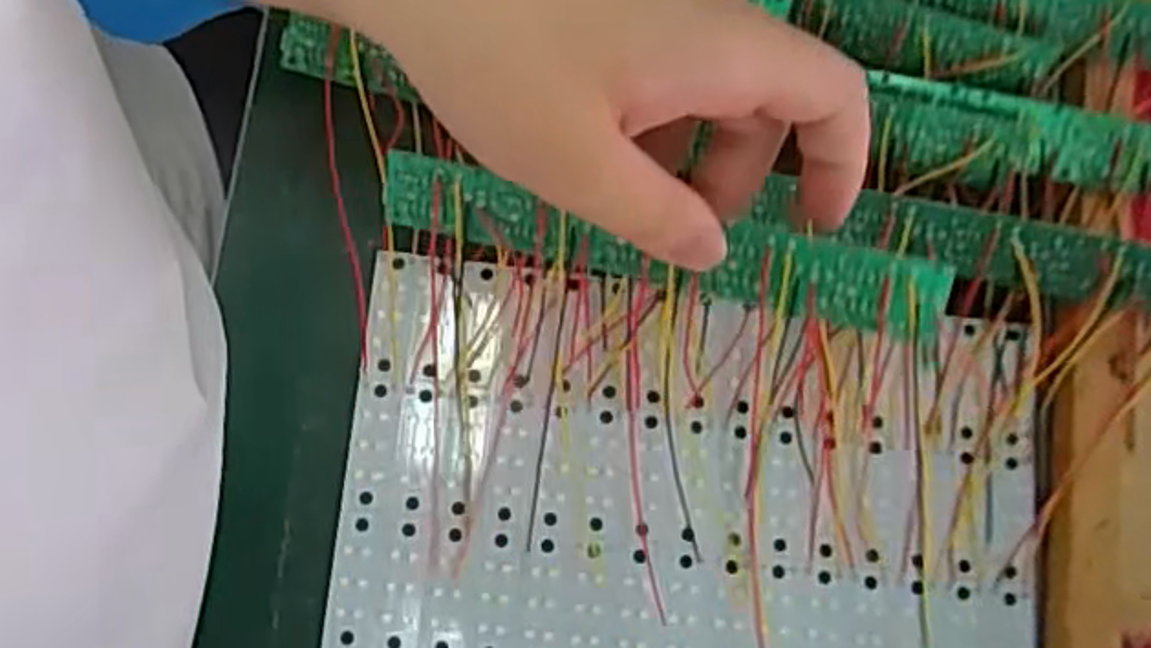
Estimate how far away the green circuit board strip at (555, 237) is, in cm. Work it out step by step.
Endpoints: (382, 183), (946, 305)
True span ~ 17.7 cm
Apparent span = sqrt((946 - 382)**2 + (305 - 183)**2) = 577 px
Focal length ~ 1110 px
Depth = focal length * true span / apparent span = 1110 * 17.7 / 577 = 34.1 cm
